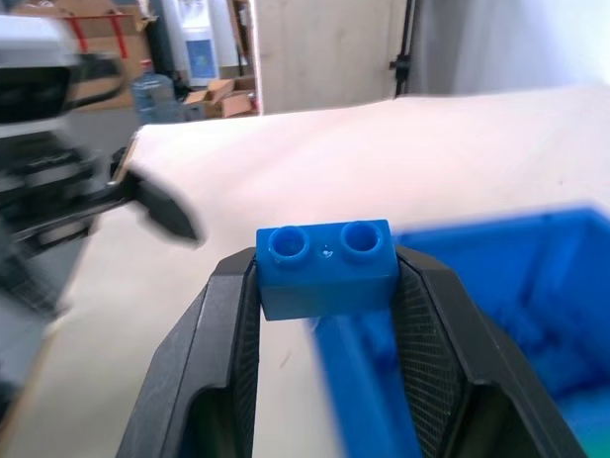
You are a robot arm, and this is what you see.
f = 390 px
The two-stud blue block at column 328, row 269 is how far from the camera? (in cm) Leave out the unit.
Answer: 8.8
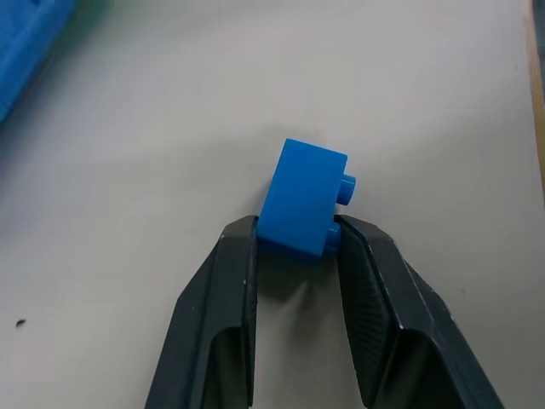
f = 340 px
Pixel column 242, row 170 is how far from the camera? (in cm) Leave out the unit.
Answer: 11.7
